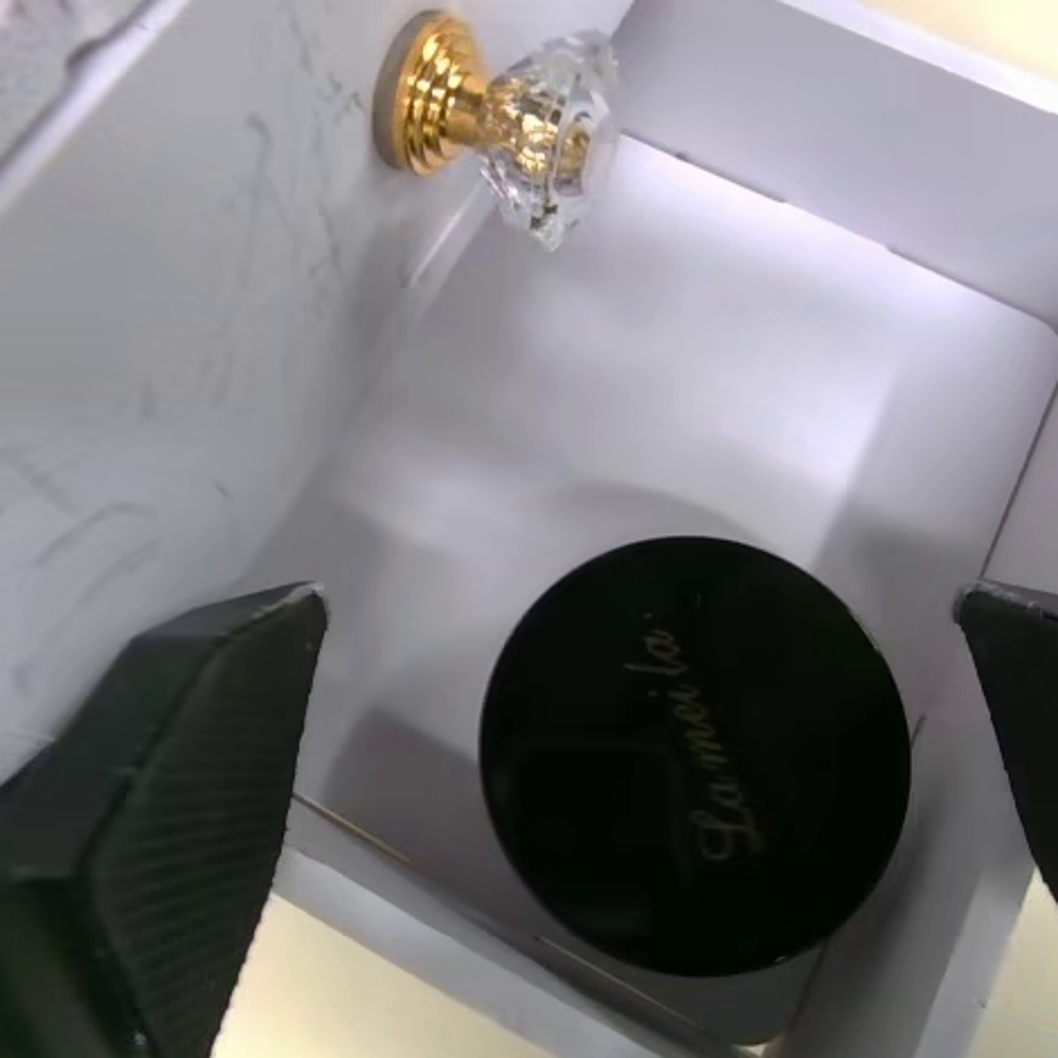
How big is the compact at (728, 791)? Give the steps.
True span ~ 4.2 cm
Endpoints: (538, 601), (851, 914)
Apparent span = sqrt((851 - 538)**2 + (914 - 601)**2) = 443 px
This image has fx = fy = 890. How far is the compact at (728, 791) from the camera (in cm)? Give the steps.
Distance = focal length * true span / apparent span = 890 * 4.2 / 443 = 8.4 cm
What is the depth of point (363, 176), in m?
0.082
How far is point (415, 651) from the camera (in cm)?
13.7
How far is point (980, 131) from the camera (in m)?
0.126
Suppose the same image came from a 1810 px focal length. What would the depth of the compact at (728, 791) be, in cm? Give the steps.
Distance = focal length * true span / apparent span = 1810 * 4.2 / 443 = 17.2 cm
